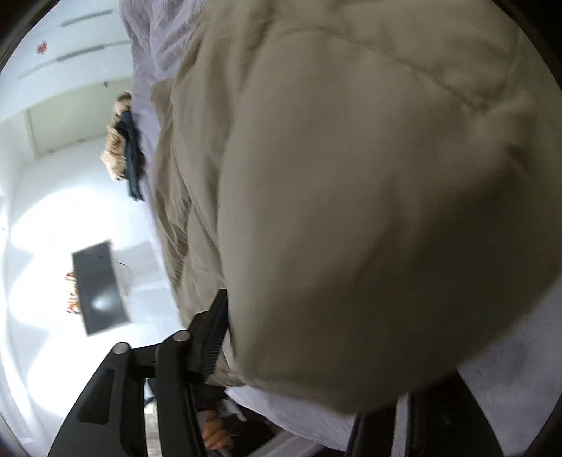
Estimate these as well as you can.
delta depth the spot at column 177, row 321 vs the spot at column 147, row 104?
96.3 cm
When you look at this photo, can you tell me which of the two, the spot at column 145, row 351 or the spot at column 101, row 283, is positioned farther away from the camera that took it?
The spot at column 101, row 283
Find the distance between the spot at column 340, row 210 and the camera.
6.9 cm
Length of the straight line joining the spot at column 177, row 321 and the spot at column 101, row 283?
71.3 cm
